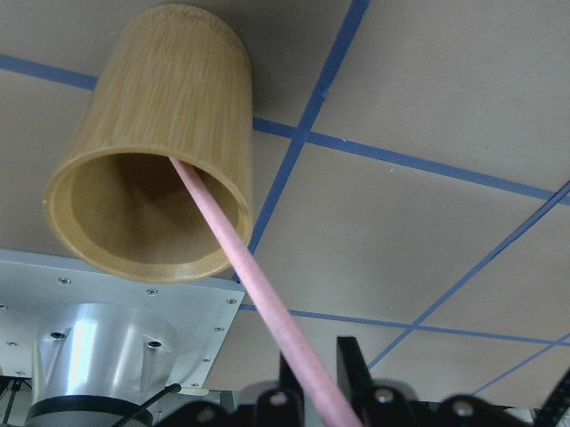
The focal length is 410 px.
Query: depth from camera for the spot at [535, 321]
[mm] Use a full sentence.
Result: The distance from the camera to the spot at [535, 321] is 525 mm.
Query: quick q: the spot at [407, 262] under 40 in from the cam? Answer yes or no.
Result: Yes.
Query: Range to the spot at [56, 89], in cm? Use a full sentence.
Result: The spot at [56, 89] sits 25.5 cm from the camera.
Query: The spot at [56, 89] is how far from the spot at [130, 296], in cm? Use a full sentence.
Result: The distance of the spot at [130, 296] from the spot at [56, 89] is about 22.3 cm.
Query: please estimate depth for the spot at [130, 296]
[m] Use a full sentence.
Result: The spot at [130, 296] is at a depth of 0.409 m.
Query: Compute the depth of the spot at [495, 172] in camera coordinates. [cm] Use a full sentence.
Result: In this image, the depth of the spot at [495, 172] is roughly 33.0 cm.
